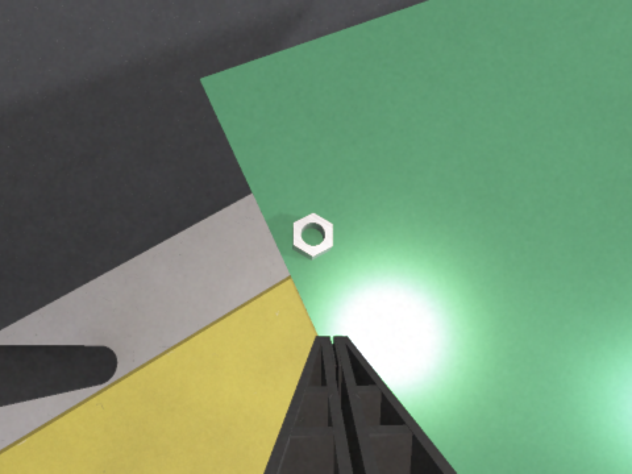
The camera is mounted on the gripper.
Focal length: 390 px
If you want to line up with point (561, 38), is it a left or a right move?
=> For point (561, 38), it's right.
Along the approach direction, how far must the gripper still advance to reach the nut? Give it in inches.
=> Roughly 3.6 inches.
Sideways adjustment for point (295, 314)? Give it in inches.
=> Something like 0.4 inches to the left.
How far is point (321, 69) beyond where the jaws currently end, along the gripper axis? Give it in inches.
=> 5.8 inches more.
Determine the axial distance between the fingertips and point (295, 314). Give it in inches.
=> Around 3.0 inches forward.
How much approach distance remains between the fingertips and point (561, 38)? Give it in inches.
=> Looks like 6.6 inches.
